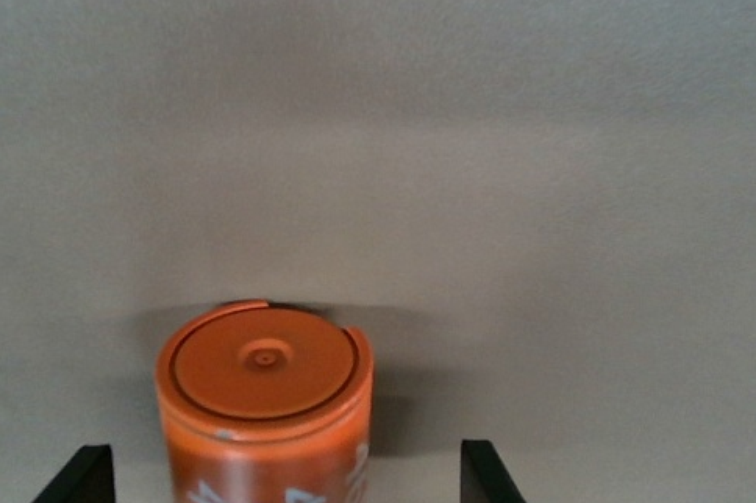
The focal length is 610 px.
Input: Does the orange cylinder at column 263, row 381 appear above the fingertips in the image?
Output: yes
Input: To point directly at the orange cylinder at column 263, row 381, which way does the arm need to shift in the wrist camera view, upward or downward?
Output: up
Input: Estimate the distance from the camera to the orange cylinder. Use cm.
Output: 12.4
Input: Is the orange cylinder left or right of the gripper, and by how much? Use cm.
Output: 0.3 to the left
